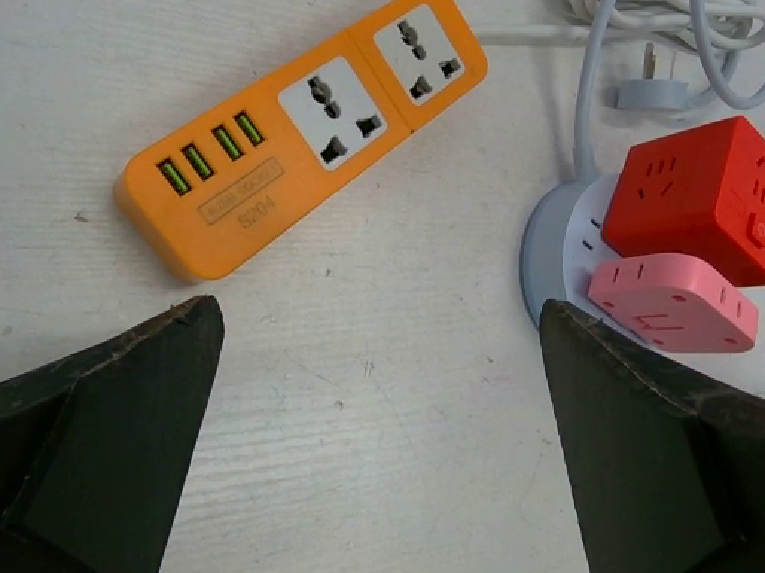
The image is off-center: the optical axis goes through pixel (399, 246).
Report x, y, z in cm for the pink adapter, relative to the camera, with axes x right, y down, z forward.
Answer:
(11.5, 2.3, 24.7)
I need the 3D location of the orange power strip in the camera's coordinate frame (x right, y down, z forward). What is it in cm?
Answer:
(-5.6, -2.5, 20.0)
